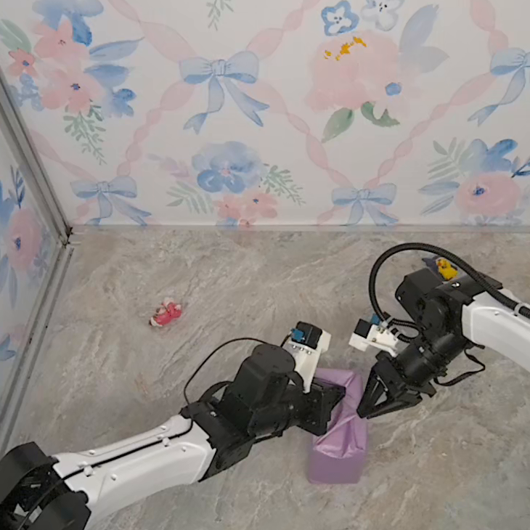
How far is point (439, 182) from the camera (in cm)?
119.8
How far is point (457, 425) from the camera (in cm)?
94.9
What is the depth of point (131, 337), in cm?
106.1
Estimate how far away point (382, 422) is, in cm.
95.0
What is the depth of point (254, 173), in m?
1.180
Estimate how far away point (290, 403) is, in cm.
72.7
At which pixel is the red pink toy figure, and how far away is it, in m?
(167, 311), 1.062 m
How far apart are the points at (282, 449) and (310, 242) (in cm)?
49.0
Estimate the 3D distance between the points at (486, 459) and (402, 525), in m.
0.187
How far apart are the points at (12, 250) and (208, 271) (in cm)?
39.3
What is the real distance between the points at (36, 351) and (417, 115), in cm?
88.0
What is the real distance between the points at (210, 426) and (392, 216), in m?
0.775
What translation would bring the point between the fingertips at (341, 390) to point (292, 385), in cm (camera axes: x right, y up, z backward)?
-7.6, 2.3, 7.5
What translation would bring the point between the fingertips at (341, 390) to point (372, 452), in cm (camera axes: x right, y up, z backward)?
6.0, -11.9, -7.8
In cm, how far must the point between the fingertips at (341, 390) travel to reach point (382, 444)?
15.6
